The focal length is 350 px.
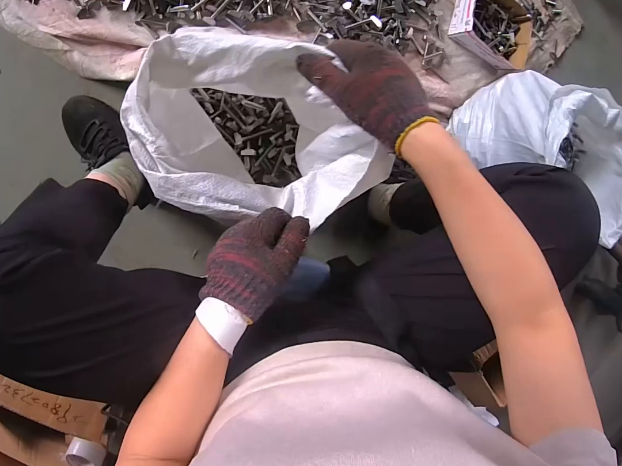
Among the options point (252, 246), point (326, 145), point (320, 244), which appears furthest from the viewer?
point (320, 244)

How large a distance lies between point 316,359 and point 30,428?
0.754 meters

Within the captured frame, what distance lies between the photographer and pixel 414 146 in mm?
268

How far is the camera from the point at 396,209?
527 mm

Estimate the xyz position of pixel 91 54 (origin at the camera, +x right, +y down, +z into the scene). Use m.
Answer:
(-0.363, -0.323, 0.469)

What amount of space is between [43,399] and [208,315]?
489 millimetres

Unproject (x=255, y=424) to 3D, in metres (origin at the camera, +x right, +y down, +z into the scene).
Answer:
(-0.038, 0.147, 0.240)

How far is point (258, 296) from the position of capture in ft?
1.021

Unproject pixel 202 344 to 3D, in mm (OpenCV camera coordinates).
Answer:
(-96, 101, 296)

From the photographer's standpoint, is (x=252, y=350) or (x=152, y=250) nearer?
(x=252, y=350)

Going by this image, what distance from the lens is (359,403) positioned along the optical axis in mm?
269

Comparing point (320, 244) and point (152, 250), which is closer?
point (152, 250)

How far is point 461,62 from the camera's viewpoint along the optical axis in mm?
611

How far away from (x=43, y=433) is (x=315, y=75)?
2.924 feet

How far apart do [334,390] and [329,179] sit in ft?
0.764

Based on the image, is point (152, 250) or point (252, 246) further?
point (152, 250)

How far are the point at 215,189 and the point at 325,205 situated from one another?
0.126 m

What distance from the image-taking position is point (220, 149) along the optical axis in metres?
0.494

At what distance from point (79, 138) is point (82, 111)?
0.146 ft

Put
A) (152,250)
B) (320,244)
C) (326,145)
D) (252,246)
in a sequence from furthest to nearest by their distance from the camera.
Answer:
(320,244) → (152,250) → (326,145) → (252,246)

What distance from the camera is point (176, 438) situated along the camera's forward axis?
274 millimetres

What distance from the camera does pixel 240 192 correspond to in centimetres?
37.3

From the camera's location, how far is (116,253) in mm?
619
